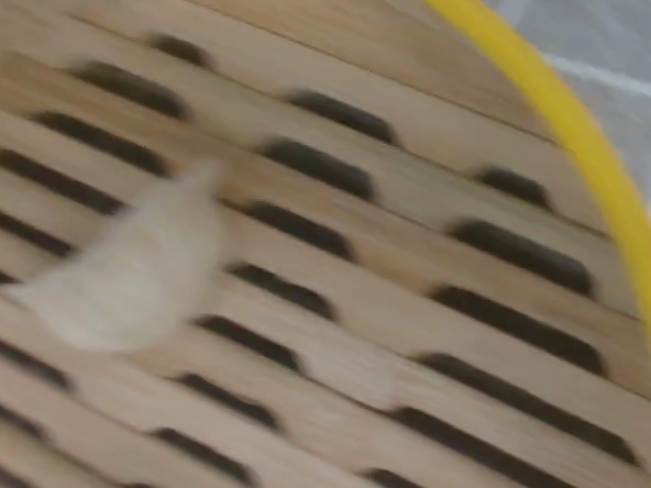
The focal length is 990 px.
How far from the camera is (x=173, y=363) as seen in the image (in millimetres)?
220

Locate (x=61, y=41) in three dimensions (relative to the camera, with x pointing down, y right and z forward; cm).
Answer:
(-4.6, -5.9, 24.0)

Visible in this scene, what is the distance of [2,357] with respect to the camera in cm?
23.7

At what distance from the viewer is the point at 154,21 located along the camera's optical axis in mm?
231

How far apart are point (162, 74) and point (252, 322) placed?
5.9cm

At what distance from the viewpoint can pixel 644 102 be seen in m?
0.201

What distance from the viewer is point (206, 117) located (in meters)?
0.224

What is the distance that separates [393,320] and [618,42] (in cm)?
7.6

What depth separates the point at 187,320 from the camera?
0.722ft

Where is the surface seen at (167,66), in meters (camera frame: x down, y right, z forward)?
(-0.039, -0.034, 0.228)

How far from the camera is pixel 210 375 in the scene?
218mm

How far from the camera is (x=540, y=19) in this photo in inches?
8.34

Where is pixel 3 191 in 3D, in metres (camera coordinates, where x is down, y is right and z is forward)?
(-0.012, -0.072, 0.242)

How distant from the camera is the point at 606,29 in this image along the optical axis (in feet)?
0.676
